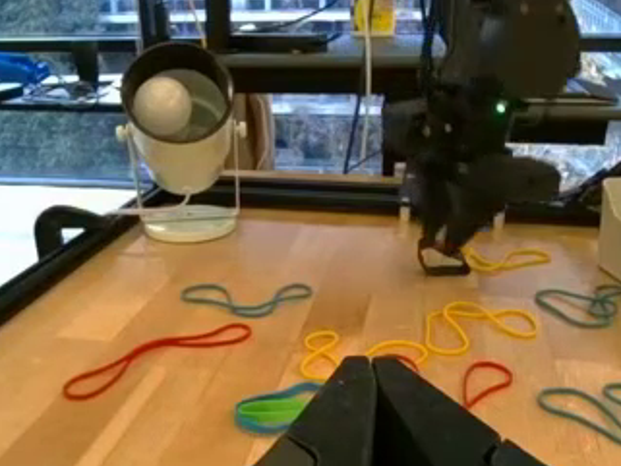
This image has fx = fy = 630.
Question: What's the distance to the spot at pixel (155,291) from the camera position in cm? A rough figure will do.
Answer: ~56 cm

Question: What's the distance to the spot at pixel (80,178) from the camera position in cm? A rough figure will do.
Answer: ~353 cm

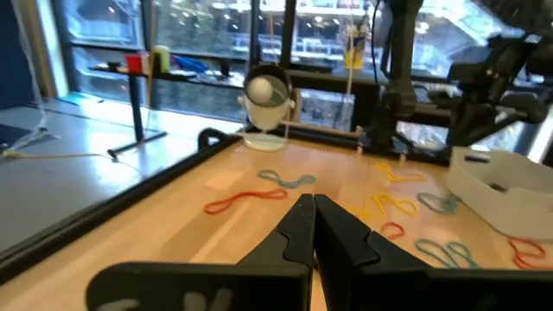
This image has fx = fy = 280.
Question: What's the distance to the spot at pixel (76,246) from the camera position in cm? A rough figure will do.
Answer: ~34 cm

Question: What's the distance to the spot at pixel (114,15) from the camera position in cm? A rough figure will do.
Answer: ~380 cm

